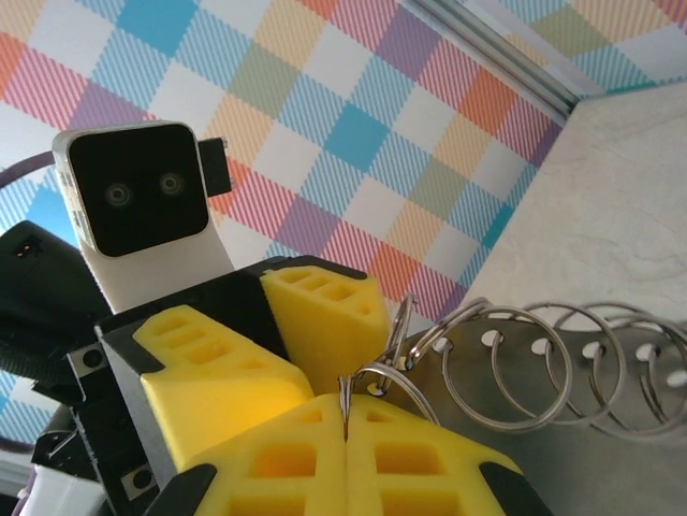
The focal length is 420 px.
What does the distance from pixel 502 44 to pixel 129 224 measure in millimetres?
742

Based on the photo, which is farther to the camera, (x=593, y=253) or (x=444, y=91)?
(x=444, y=91)

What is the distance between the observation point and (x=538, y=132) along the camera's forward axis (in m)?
0.780

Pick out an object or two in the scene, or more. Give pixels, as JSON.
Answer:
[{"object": "keyring", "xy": [558, 371]}]

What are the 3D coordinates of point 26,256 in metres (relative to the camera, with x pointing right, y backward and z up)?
(-0.147, -0.196, 0.001)

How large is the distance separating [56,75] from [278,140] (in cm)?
33.0

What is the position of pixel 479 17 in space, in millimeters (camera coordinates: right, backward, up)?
(228, -676, 391)

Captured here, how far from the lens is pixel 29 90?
1.980 ft

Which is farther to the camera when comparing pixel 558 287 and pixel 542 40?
pixel 542 40

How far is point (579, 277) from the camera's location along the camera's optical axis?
541 millimetres

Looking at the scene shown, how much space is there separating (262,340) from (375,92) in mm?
622

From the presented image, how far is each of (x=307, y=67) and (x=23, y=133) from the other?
436 millimetres

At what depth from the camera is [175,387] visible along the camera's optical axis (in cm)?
9.4

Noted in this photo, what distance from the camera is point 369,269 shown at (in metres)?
0.765

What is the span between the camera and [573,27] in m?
0.584

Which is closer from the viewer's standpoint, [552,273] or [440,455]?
[440,455]

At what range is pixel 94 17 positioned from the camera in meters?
0.600

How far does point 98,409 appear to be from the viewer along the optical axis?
0.475 ft
